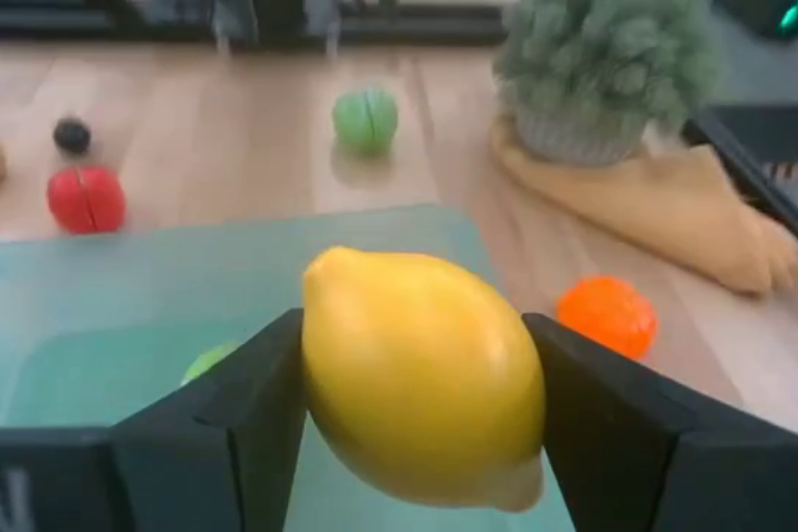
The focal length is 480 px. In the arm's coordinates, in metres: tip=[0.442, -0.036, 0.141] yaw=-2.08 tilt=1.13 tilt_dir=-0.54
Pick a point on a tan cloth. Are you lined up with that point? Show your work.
Tan cloth: pixel (662, 200)
Where the gripper would land if lowered vertically: (409, 344)
Error right in the picture ≈ 0.207 m
Error up in the picture ≈ 0.203 m
Picture right, in the arm's axes = (cos(yaw), sin(yaw)) = (cos(-2.08), sin(-2.08)) = (-0.487, -0.873)
Picture up, in the arm's axes = (-sin(yaw), cos(yaw)) = (0.873, -0.487)
Move = error right · picture right + error up · picture up = 0.207 · (-0.487, -0.873) + 0.203 · (0.873, -0.487) = (0.076, -0.280) m
Target = tip + move = (0.442, -0.036) + (0.076, -0.280) = (0.518, -0.316) m
Distance to move = √(0.076² + (-0.280)²) = 0.290 m
Lined up (within 0.02 m)? 0.290 ≥ 0.02, so no
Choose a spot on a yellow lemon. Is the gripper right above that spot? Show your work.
Yellow lemon: pixel (426, 389)
Where the gripper would land if lowered vertically: (409, 344)
Error right in the picture ≈ -0.002 m
Error up in the picture ≈ -0.024 m
Picture right, in the arm's axes = (cos(yaw), sin(yaw)) = (cos(-2.08), sin(-2.08)) = (-0.487, -0.873)
Picture up, in the arm's axes = (-sin(yaw), cos(yaw)) = (0.873, -0.487)
Move = error right · picture right + error up · picture up = -0.002 · (-0.487, -0.873) + (-0.024) · (0.873, -0.487) = (-0.020, 0.013) m
Target = tip + move = (0.442, -0.036) + (-0.020, 0.013) = (0.422, -0.023) m
Distance to move = √((-0.020)² + 0.013²) = 0.024 m
Lined up (within 0.02 m)? 0.024 ≥ 0.02, so no
